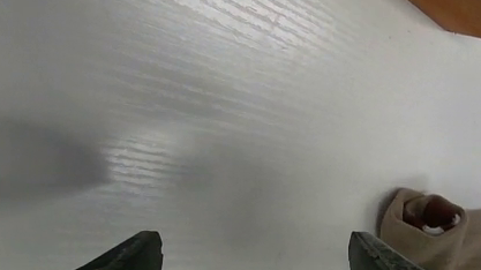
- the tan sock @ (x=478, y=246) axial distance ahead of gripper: 8.9 cm
